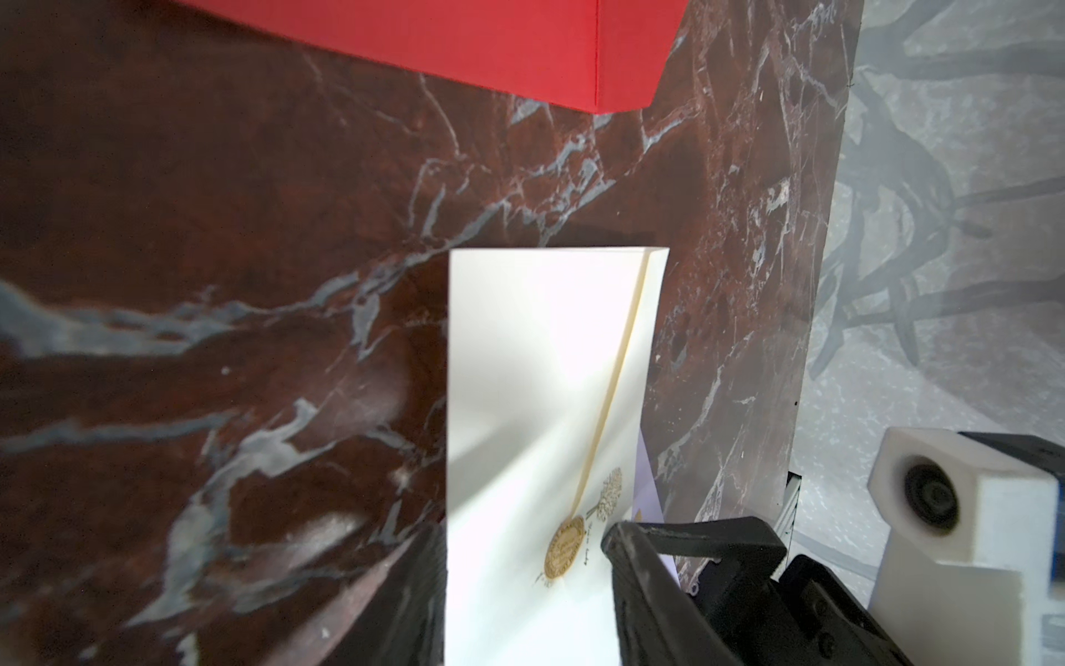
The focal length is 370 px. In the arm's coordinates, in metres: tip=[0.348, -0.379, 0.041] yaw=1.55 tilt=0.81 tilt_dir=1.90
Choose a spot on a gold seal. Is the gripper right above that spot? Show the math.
Gold seal: at (567, 539)
Going straight down, the gripper lands at: (476, 500)
Gap right in the image ≈ 0.043 m
Gap up in the image ≈ -0.038 m
Image right, in the arm's axes = (cos(yaw), sin(yaw)) = (cos(1.55), sin(1.55)) = (0.021, 1.000)
Image up, in the arm's axes = (-sin(yaw), cos(yaw)) = (-1.000, 0.021)
Move = gap right · image right + gap up · image up = 0.043 · (0.021, 1.000) + (-0.038) · (-1.000, 0.021) = (0.039, 0.042) m
Target = tip + move = (0.348, -0.379) + (0.039, 0.042) = (0.387, -0.337) m
Distance to move = √(0.039² + 0.042²) = 0.057 m
Lined up (within 0.02 m)? 0.057 ≥ 0.02, so no
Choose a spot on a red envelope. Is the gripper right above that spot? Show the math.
Red envelope: at (578, 54)
Going straight down, the gripper lands at: (476, 500)
Gap right in the image ≈ 0.041 m
Gap up in the image ≈ 0.122 m
Image right, in the arm's axes = (cos(yaw), sin(yaw)) = (cos(1.55), sin(1.55)) = (0.021, 1.000)
Image up, in the arm's axes = (-sin(yaw), cos(yaw)) = (-1.000, 0.021)
Move = gap right · image right + gap up · image up = 0.041 · (0.021, 1.000) + 0.122 · (-1.000, 0.021) = (-0.121, 0.044) m
Target = tip + move = (0.348, -0.379) + (-0.121, 0.044) = (0.227, -0.335) m
Distance to move = √((-0.121)² + 0.044²) = 0.129 m
Lined up (within 0.02 m)? 0.129 ≥ 0.02, so no
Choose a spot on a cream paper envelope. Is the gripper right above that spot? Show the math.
Cream paper envelope: at (549, 313)
Going straight down, the gripper lands at: (476, 500)
Gap right in the image ≈ 0.029 m
Gap up in the image ≈ 0.049 m
Image right, in the arm's axes = (cos(yaw), sin(yaw)) = (cos(1.55), sin(1.55)) = (0.021, 1.000)
Image up, in the arm's axes = (-sin(yaw), cos(yaw)) = (-1.000, 0.021)
Move = gap right · image right + gap up · image up = 0.029 · (0.021, 1.000) + 0.049 · (-1.000, 0.021) = (-0.048, 0.030) m
Target = tip + move = (0.348, -0.379) + (-0.048, 0.030) = (0.300, -0.349) m
Distance to move = √((-0.048)² + 0.030²) = 0.057 m
Lined up (within 0.02 m)? 0.057 ≥ 0.02, so no
